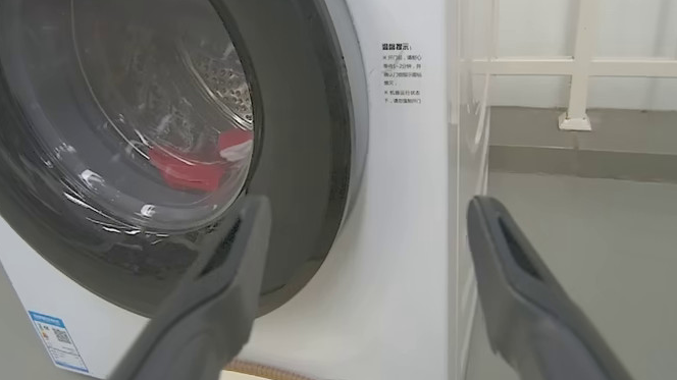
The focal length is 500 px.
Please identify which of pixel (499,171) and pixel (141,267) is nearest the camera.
Pixel (141,267) is in front.
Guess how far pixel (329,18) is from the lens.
343 mm, roughly.
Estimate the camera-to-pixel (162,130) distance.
Close to 607 mm.
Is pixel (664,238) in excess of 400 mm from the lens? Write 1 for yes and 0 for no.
1
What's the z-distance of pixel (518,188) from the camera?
Roughly 1187 mm.
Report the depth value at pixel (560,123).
Approximately 1305 mm.
